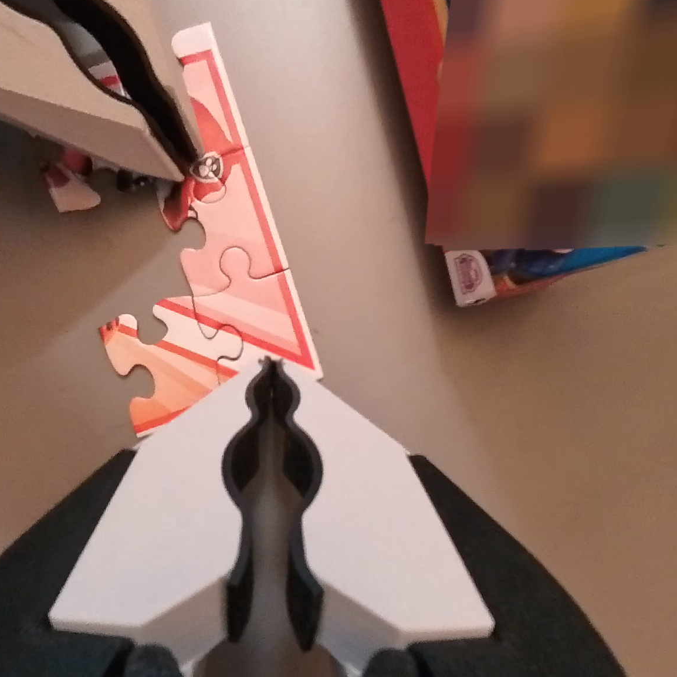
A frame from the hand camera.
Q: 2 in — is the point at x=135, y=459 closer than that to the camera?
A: no
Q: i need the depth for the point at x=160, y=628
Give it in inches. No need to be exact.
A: 2
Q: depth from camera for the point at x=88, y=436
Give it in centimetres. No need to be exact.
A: 15
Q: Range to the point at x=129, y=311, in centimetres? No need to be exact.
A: 15
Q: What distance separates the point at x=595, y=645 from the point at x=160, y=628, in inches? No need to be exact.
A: 2
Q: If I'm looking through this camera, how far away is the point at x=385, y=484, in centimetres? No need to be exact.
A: 9
